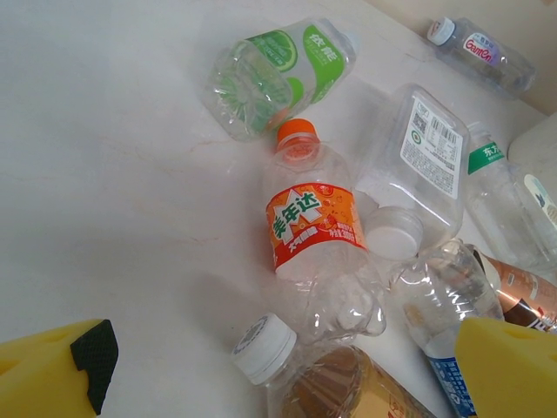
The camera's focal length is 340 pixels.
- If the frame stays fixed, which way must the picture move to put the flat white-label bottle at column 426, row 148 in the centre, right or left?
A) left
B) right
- A
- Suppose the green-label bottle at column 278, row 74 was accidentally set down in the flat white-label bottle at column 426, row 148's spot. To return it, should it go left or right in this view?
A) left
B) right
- A
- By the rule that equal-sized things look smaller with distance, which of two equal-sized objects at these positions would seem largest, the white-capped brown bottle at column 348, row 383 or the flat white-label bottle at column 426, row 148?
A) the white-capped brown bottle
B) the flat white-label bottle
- A
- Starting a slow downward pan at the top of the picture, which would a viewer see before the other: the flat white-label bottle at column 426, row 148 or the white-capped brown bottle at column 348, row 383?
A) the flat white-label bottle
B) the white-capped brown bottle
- A
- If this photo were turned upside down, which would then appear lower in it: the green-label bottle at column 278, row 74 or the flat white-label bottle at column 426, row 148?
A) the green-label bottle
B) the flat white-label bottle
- A
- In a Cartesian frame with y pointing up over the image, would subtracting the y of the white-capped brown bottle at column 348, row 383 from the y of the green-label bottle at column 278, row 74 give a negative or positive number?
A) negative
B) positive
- B
